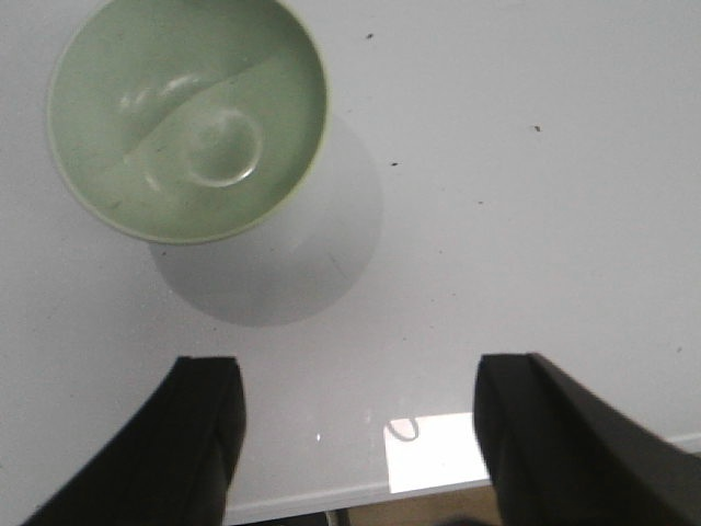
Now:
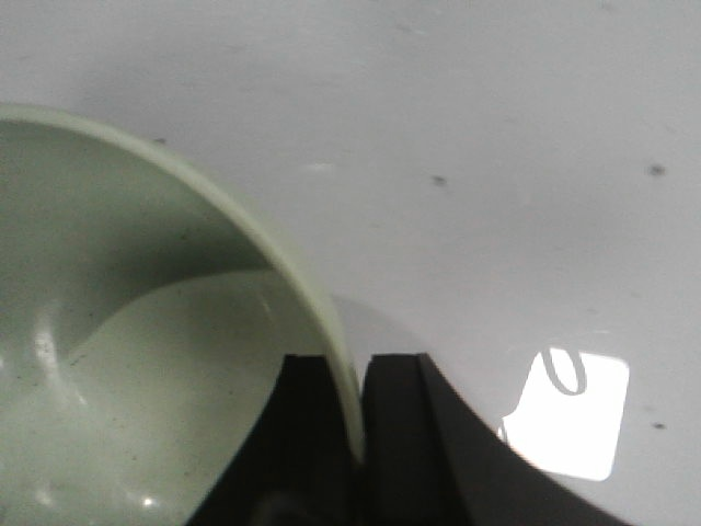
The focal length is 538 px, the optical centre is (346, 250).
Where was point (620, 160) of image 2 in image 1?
[340, 34]
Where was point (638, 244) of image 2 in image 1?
[359, 75]
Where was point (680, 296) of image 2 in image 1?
[386, 97]
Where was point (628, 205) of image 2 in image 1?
[349, 56]
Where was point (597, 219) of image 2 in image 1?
[336, 66]
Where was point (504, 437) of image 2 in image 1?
[314, 198]
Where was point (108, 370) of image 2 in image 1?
[53, 138]
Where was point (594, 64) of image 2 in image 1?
out of view
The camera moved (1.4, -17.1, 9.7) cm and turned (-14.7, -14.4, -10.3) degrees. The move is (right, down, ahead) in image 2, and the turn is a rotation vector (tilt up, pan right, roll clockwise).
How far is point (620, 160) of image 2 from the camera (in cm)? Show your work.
Same point in image 1: (340, 34)
Lens distortion: small
With the camera's turn undone = (340, 34) rotated by (14.7, 14.4, 10.3) degrees = (550, -147)
Shift in y = -147 - 160 = -307 px
Pixels from centre = -147 - 250 = -397 px
Depth = (focal length × move down - pixels from centre × move ahead) / shift = (538 × (-17.1) - (-397) × 9.7) / (-307) = (-9199.8 - (-3850.9)) / (-307) = -5348.9 / (-307) = 17.4 cm
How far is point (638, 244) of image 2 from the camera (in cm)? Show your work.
Same point in image 1: (359, 75)
Lens distortion: small
With the camera's turn undone = (359, 75) rotated by (14.7, 14.4, 10.3) degrees = (561, -90)
Shift in y = -90 - 244 = -334 px
Pixels from centre = -90 - 250 = -340 px
Depth = (focal length × move down - pixels from centre × move ahead) / shift = (538 × (-17.1) - (-340) × 9.7) / (-334) = (-9199.8 - (-3298)) / (-334) = -5901.8 / (-334) = 17.7 cm
